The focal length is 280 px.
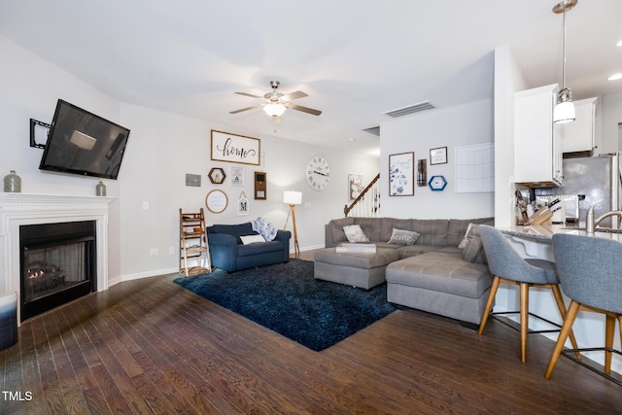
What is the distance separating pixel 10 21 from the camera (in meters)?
2.35

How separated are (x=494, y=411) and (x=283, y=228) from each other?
17.0 ft

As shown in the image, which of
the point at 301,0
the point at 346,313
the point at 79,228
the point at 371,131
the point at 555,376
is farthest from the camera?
the point at 371,131

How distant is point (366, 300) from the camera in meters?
3.13

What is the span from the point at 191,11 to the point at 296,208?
4.74 metres

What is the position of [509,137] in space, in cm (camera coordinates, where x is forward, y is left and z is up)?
(270, -191, 67)

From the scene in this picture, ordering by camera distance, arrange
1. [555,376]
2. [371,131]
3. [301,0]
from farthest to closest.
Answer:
[371,131] → [301,0] → [555,376]

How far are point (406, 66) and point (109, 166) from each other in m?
3.93

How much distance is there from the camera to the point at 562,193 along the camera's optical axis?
3.60 metres

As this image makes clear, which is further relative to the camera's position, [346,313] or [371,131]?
[371,131]

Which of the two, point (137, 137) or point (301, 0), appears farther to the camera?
point (137, 137)

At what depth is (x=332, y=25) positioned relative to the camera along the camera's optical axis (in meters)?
2.43

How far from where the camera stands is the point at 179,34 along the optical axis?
252 centimetres

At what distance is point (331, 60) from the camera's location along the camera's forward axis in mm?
3016

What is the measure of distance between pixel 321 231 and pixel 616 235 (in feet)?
18.8

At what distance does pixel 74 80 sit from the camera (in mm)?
3340

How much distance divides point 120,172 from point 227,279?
7.27ft

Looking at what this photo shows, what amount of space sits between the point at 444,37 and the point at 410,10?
23.0 inches

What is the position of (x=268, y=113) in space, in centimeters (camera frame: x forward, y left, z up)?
(336, 51, 113)

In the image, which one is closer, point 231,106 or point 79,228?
point 79,228

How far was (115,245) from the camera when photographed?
13.2 ft

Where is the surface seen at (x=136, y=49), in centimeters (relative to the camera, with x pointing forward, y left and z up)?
(275, 171, 155)

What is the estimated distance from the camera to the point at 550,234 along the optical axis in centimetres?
189
